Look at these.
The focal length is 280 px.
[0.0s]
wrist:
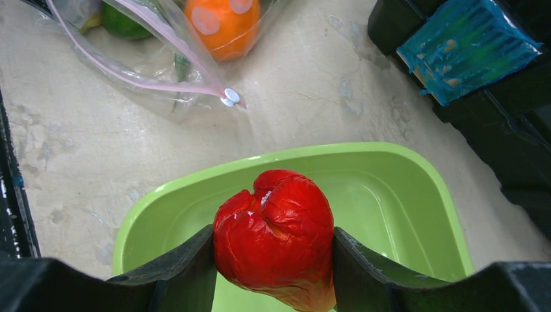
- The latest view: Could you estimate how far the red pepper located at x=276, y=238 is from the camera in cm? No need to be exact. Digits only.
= 11
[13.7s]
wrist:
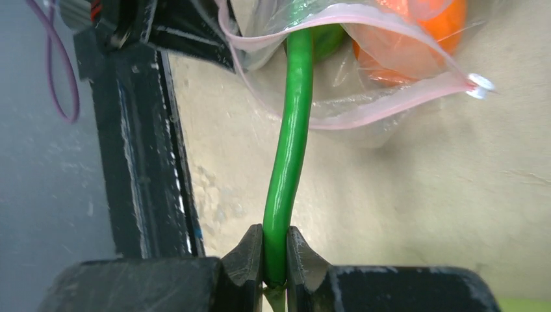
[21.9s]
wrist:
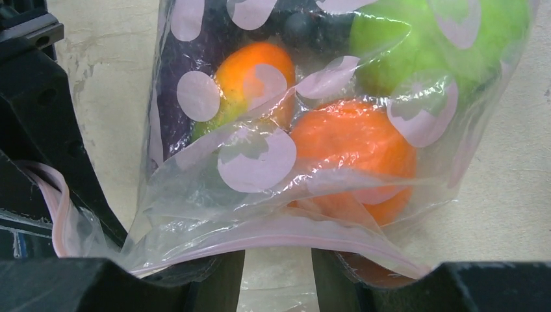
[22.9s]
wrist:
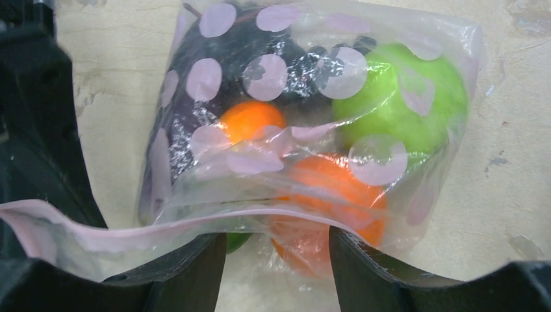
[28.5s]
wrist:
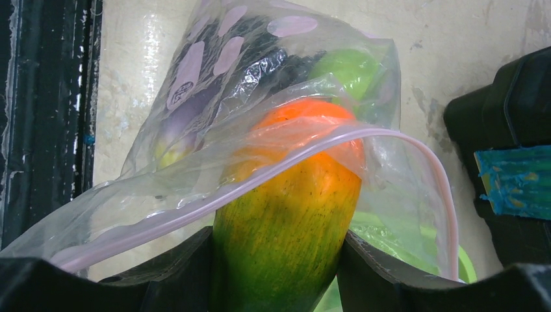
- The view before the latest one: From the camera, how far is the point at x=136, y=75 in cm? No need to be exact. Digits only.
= 27
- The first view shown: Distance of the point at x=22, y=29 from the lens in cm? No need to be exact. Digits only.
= 30
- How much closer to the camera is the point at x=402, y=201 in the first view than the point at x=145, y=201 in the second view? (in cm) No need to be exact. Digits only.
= 5
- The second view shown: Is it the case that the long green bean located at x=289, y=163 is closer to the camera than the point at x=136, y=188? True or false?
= True
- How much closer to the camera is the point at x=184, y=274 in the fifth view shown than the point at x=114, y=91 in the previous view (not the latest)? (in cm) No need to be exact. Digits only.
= 19
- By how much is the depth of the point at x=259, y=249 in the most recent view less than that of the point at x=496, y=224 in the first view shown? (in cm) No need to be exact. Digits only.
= 22
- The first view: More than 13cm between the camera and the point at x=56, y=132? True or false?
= True
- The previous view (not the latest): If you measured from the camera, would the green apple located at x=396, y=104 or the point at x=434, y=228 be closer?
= green apple located at x=396, y=104
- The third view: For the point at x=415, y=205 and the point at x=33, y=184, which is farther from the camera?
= point at x=415, y=205
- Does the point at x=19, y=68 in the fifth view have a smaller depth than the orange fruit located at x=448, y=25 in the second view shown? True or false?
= False
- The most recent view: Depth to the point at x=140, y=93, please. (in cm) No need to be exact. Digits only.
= 31
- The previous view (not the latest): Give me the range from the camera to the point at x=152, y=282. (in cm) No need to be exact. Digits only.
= 7
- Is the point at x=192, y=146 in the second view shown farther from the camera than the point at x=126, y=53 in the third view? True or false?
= True
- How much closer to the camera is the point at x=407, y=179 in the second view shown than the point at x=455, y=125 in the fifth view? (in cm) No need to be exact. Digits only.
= 9
